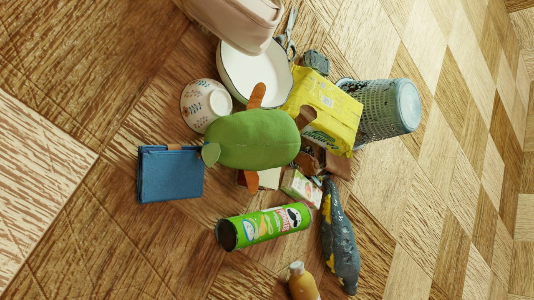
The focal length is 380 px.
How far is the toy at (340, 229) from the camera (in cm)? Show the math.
Edges: (324, 180), (353, 296)
Real size across the line of sight ≈ 32.3 cm
Size in the image = √((353 - 324)² + (296 - 180)²) = 120 px
Depth = focal length · real size / size in the image = 380 · 32.3 / 120 = 102.3 cm
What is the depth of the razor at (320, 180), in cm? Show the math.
Edges: (330, 172), (317, 186)
Real size across the line of sight ≈ 5.1 cm
Size in the image = √((330 - 317)² + (186 - 172)²) = 19 px
Depth = focal length · real size / size in the image = 380 · 5.1 / 19 = 102.0 cm
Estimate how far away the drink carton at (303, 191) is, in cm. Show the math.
Edges: (283, 174), (320, 206)
Real size across the line of sight ≈ 12.1 cm
Size in the image = √((320 - 283)² + (206 - 174)²) = 49 px
Depth = focal length · real size / size in the image = 380 · 12.1 / 49 = 93.8 cm
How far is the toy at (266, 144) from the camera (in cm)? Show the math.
Edges: (202, 160), (316, 160)
Real size across the line of sight ≈ 22.7 cm
Size in the image = 316 - 202 = 114 px
Depth = focal length · real size / size in the image = 380 · 22.7 / 114 = 75.7 cm
